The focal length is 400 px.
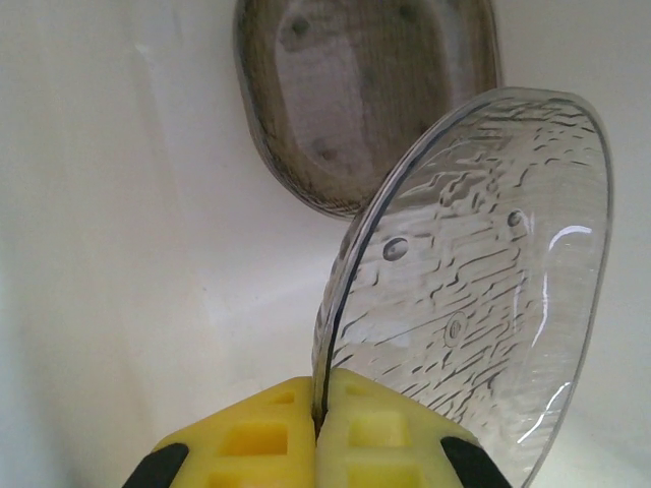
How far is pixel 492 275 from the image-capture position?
139 mm

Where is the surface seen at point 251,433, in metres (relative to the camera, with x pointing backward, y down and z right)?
(-0.072, 0.034, -0.012)

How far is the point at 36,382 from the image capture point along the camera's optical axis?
0.216 meters

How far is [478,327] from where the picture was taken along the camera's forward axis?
143mm

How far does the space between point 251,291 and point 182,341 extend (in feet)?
0.162

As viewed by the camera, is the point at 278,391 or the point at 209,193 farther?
the point at 209,193

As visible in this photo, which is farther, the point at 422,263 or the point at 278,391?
the point at 422,263

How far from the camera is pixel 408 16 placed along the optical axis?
22.0 centimetres

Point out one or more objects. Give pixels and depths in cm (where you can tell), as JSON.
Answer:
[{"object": "bin", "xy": [111, 202], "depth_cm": 20.9}, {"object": "clear plate", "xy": [478, 263]}]

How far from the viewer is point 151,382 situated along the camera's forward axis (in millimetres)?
234

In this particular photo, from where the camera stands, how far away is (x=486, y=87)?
23.0 centimetres

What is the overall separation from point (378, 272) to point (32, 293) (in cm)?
19.3

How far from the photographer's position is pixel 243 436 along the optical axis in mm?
71

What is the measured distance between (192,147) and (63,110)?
0.205 ft

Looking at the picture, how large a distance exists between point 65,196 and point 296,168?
11.9 centimetres

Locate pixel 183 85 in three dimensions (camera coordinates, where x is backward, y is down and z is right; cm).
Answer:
(-20.7, -8.3, -7.1)

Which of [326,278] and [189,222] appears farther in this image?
[326,278]

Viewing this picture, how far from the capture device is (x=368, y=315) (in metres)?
0.112
